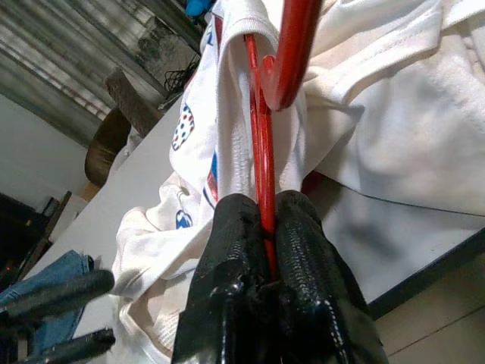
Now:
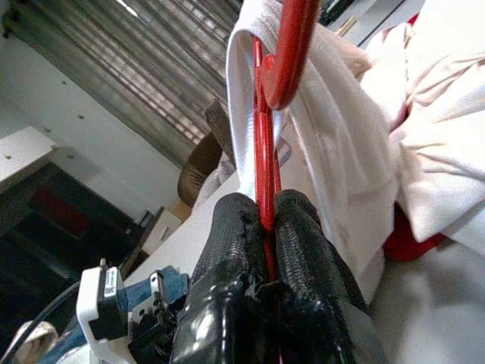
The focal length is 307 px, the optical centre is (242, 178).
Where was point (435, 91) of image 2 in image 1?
hidden
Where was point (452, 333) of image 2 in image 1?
hidden
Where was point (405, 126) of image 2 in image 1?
hidden
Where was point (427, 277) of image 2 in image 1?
hidden
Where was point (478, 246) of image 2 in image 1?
[349, 176]
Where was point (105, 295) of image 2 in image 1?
out of view
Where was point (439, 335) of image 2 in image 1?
hidden
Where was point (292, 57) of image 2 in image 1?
on the gripper
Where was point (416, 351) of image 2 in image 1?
hidden
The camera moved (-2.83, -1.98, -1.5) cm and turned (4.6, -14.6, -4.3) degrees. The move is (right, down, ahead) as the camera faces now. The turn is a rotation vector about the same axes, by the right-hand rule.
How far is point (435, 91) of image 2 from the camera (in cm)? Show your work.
In image 1: hidden, so can't triangulate
Estimated depth ≈ 21.5 cm
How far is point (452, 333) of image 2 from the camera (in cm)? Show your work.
In image 1: hidden, so can't triangulate
Estimated depth ≈ 17.1 cm
